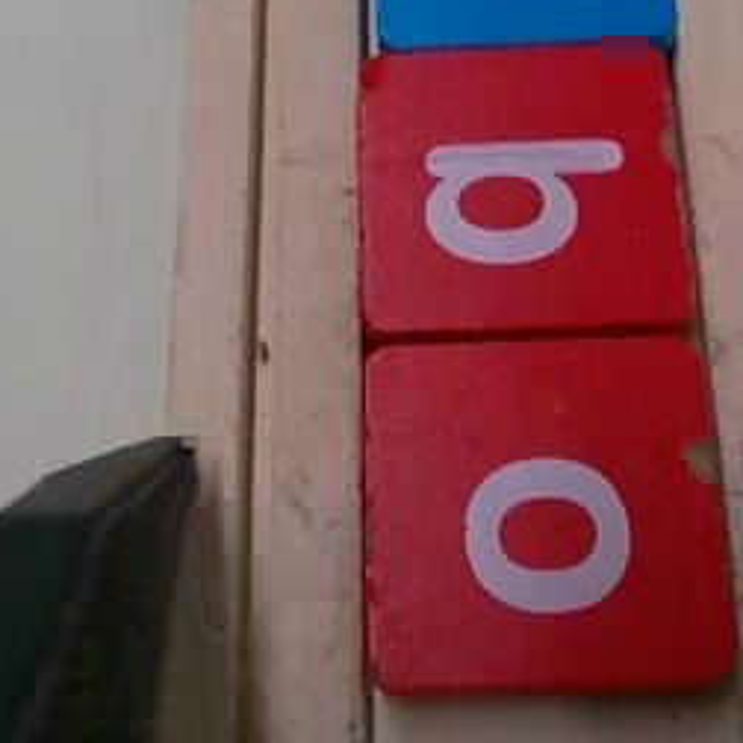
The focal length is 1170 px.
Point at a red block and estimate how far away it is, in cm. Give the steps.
Location: (546, 529)
Edge pixels: (365, 519), (719, 514)
Apparent size = sqrt((719 - 365)**2 + (519 - 514)**2) = 354 px
True size ~ 2.8 cm
Distance = focal length * true size / apparent size = 1170 * 2.8 / 354 = 9.3 cm
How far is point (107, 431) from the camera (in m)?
0.12
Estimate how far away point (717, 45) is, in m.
0.12
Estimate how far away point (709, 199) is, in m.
0.11
